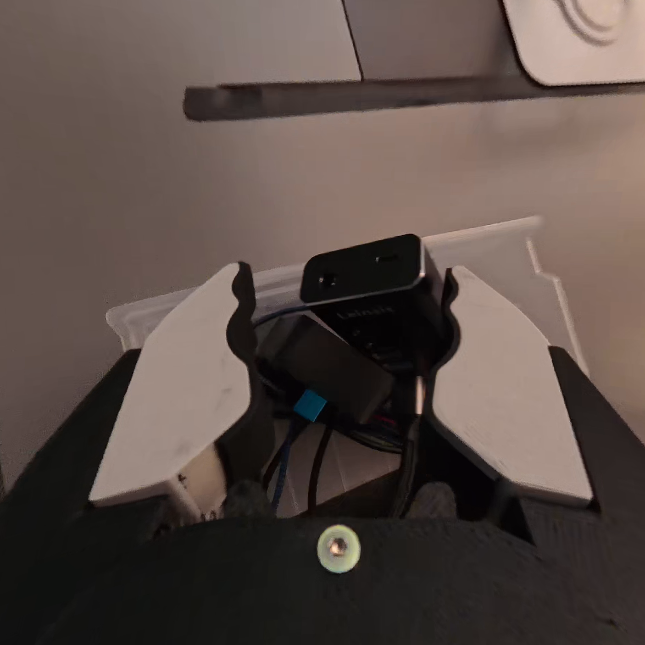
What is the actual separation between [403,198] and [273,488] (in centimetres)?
22.8

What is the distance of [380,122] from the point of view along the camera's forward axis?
0.281 metres

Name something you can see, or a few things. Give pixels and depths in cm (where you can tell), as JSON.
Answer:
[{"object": "black hubs", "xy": [367, 275], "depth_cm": 13.3}, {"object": "clear bin", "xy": [548, 280]}]

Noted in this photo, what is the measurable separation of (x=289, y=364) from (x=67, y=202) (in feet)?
0.608

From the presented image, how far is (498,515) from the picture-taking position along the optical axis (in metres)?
0.064

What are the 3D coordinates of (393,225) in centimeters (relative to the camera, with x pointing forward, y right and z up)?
(28.0, 5.8, 7.8)

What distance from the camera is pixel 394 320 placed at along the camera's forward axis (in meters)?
0.141

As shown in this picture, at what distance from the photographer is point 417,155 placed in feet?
0.943

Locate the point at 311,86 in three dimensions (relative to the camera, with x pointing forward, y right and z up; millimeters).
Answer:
(269, -6, 182)

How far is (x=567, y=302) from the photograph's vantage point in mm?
315

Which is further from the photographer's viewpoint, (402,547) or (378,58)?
(378,58)

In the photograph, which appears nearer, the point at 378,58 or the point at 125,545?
the point at 125,545

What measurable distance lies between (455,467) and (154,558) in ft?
0.161

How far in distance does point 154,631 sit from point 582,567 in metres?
0.056

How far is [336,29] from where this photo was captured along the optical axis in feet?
0.904

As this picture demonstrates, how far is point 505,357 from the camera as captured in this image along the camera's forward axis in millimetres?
84

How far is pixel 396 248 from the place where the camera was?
0.131m
